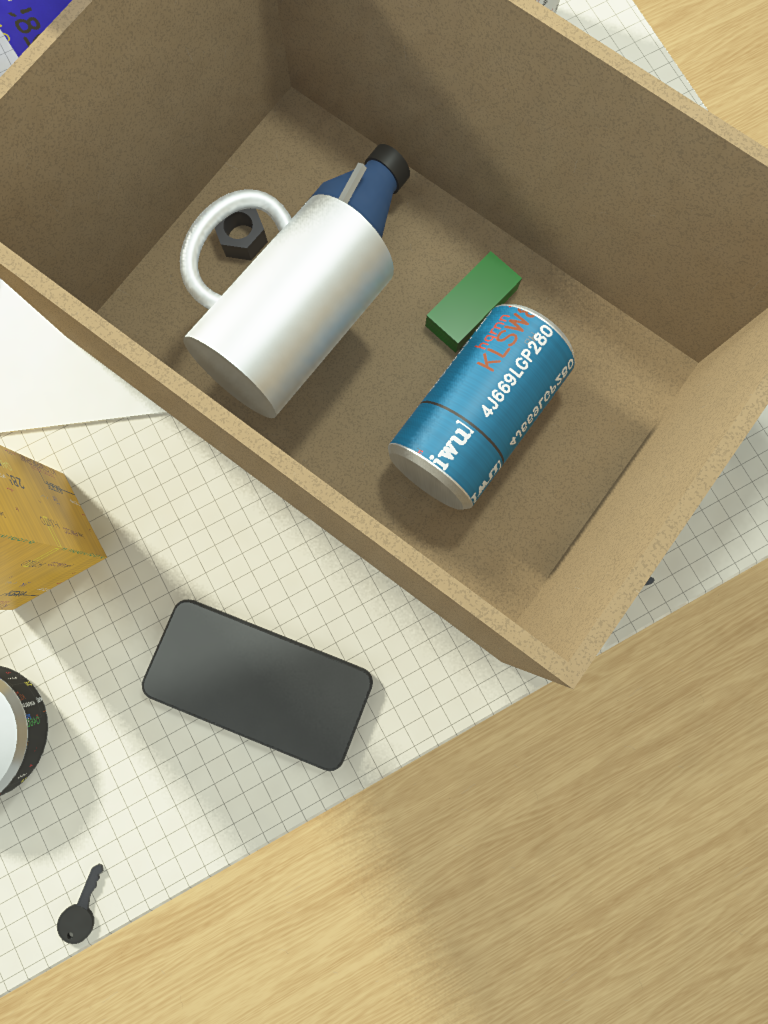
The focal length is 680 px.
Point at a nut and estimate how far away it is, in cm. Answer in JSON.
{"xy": [246, 243], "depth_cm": 47.2}
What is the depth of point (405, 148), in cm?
48.5
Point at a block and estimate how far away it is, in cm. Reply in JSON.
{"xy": [472, 301], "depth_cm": 46.6}
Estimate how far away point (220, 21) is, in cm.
40.9
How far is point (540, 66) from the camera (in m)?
0.352
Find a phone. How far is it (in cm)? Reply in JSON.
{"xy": [258, 684], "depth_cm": 44.1}
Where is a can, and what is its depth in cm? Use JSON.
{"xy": [483, 405], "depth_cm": 40.5}
